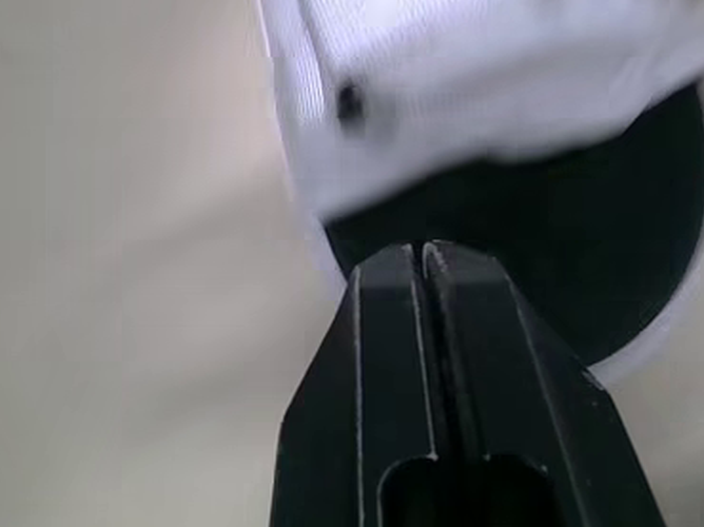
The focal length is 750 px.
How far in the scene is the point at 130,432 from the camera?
162 millimetres

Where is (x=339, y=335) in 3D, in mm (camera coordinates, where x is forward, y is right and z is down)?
(76, -1, 7)

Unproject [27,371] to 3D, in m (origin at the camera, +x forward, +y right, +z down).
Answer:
(0.169, -0.072, 0.024)

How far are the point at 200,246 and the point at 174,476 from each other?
0.168 feet

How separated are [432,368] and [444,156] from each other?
71 mm

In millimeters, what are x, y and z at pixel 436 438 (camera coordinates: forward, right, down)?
(64, 7, 15)

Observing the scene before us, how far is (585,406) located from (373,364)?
0.064 ft

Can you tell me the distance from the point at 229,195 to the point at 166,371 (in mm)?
44

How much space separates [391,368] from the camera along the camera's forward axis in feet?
0.23

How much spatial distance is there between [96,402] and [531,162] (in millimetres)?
105

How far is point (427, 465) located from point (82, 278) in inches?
5.22

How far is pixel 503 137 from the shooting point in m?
0.13

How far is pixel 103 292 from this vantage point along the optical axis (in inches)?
6.85

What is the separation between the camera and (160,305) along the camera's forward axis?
0.17 meters

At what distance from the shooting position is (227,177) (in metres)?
0.18

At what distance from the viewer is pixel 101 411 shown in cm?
16.4

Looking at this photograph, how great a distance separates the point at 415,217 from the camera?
0.429 ft

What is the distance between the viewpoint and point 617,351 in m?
0.14
